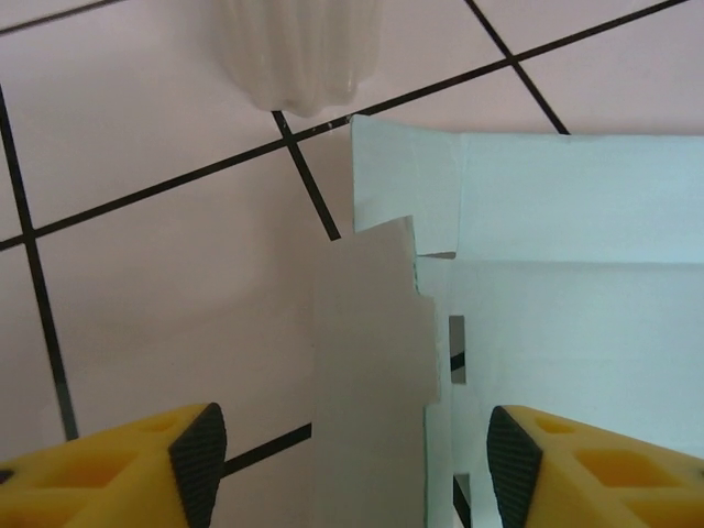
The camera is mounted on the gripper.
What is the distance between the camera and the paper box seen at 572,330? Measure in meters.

About 0.143 m from the camera.

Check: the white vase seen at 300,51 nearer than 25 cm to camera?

yes

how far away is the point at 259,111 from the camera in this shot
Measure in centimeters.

Roughly 17.1 cm.

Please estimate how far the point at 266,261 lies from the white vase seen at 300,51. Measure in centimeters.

Just about 7.0 cm.

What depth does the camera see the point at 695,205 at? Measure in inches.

I'd say 6.2 in.

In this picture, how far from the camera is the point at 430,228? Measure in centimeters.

It's roughly 15.1 cm from the lens.

